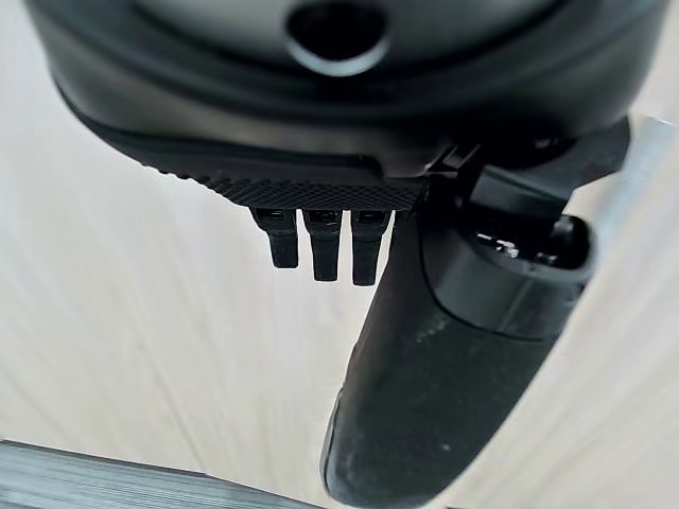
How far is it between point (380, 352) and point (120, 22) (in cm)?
6.8

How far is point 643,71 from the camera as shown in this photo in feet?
0.169

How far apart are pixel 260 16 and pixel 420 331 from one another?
0.180ft

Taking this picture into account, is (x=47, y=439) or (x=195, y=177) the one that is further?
(x=47, y=439)

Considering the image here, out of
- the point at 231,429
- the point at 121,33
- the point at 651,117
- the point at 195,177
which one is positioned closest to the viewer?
the point at 121,33

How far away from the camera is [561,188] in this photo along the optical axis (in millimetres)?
53

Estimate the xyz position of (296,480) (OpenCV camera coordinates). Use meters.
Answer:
(-0.117, 0.425, 0.637)

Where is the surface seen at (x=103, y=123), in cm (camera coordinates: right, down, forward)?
(-4.1, -2.4, 5.3)

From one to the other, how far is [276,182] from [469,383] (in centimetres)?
5.8

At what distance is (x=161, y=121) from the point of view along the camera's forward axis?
0.165ft

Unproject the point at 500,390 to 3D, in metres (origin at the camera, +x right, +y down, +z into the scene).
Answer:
(0.029, 0.025, 0.064)

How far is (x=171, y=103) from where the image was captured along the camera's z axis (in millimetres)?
47

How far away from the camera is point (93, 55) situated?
4.1 centimetres

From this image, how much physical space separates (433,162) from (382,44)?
23mm

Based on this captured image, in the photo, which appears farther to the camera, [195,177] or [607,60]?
[195,177]

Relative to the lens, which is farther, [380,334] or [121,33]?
[380,334]

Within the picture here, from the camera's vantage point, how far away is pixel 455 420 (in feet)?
0.228

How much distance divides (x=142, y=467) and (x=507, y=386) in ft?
2.780

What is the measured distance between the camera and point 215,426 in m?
0.524

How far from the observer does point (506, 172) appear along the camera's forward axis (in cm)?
5.3

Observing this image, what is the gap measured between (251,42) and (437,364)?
0.060 m

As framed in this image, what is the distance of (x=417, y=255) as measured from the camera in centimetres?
6.1

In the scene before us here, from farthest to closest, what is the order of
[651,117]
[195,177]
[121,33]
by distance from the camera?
[651,117]
[195,177]
[121,33]
